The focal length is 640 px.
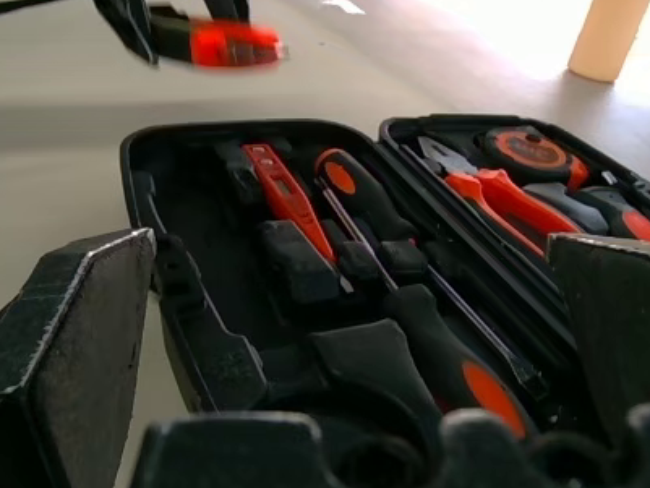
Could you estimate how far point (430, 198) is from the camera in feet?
0.997

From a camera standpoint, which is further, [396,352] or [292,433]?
[396,352]

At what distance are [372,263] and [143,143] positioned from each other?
0.423 feet

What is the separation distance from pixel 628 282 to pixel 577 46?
0.653 m

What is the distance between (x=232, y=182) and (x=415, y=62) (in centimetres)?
33.5

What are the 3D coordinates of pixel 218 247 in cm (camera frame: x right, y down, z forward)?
(-4.7, 0.1, 28.1)

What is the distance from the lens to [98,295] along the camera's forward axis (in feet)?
0.244

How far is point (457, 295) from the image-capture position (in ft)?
0.861

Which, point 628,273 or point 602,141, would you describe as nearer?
point 628,273

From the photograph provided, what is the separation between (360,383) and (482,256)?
3.58 inches

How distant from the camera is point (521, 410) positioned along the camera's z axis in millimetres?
212

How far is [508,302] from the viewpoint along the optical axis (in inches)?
10.01

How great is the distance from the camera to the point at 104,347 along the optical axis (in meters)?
0.075

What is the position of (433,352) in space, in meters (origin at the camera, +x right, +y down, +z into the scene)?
(0.038, 0.038, 0.225)

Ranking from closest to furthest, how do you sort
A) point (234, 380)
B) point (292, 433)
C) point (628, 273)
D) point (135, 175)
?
point (292, 433)
point (628, 273)
point (234, 380)
point (135, 175)

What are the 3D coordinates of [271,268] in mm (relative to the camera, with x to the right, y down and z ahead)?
(-23, 10, 267)

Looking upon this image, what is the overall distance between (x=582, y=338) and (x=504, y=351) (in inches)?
5.97

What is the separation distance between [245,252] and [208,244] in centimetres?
1.7

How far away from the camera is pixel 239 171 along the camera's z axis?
30.9 cm

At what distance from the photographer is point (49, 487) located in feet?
0.202

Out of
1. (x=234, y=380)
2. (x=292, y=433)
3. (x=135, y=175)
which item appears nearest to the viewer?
(x=292, y=433)

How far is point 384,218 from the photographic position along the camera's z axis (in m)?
0.297

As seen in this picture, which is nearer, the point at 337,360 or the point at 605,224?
the point at 337,360
